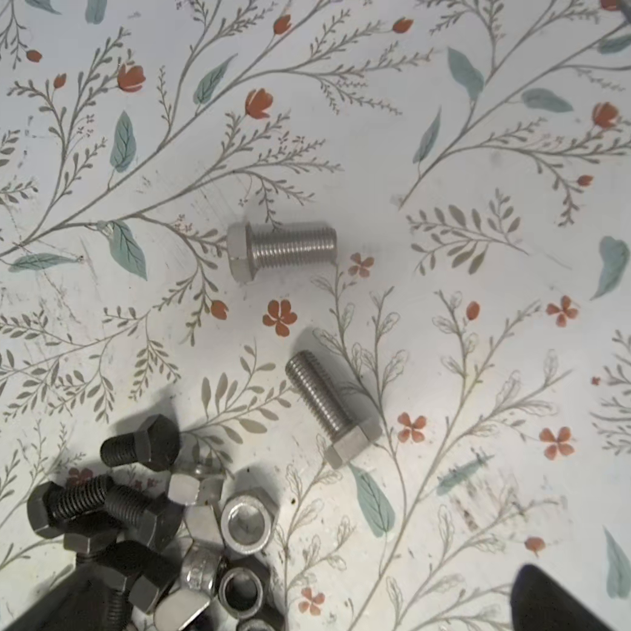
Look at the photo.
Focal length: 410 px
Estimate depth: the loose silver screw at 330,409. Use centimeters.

Relative to the camera, the loose silver screw at 330,409 sits at a depth of 17.8 cm.

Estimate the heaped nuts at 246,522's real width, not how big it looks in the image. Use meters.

The real-world width of the heaped nuts at 246,522 is close to 0.024 m.

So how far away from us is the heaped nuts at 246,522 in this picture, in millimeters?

The heaped nuts at 246,522 is at a depth of 185 mm.

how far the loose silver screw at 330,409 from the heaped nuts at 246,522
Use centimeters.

The distance separating the loose silver screw at 330,409 and the heaped nuts at 246,522 is roughly 6.2 cm.

